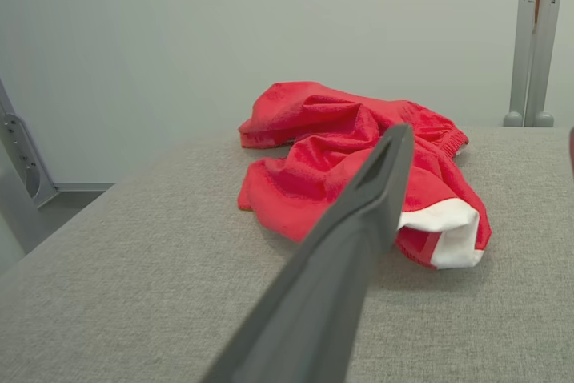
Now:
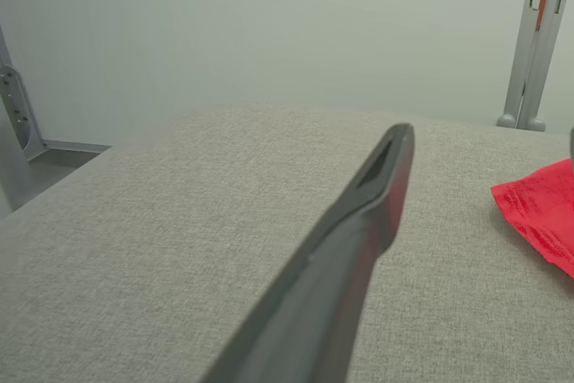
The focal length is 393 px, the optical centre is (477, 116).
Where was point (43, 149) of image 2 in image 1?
[55, 193]
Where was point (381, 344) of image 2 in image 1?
[393, 379]
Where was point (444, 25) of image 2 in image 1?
[439, 27]
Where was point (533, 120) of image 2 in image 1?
[540, 115]
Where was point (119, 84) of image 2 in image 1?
[121, 120]
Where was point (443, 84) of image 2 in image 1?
[445, 87]
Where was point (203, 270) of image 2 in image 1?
[203, 313]
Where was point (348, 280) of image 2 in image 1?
on the gripper
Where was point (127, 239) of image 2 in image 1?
[124, 287]
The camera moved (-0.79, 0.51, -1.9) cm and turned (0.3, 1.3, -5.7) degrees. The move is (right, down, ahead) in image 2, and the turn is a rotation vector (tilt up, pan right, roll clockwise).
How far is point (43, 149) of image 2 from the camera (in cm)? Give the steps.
Match in image 1: (55, 193)
Lens distortion: too large to triangulate
Depth ≈ 80.4 cm
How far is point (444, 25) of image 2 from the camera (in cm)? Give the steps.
Match in image 1: (439, 27)
Lens distortion: small
With the camera's turn undone = (439, 27) rotated by (-0.3, -1.3, 5.7) degrees = (439, 25)
Disparity in x = 439 - 444 = -5 px, too small to triangulate
Depth ≈ 76.5 cm
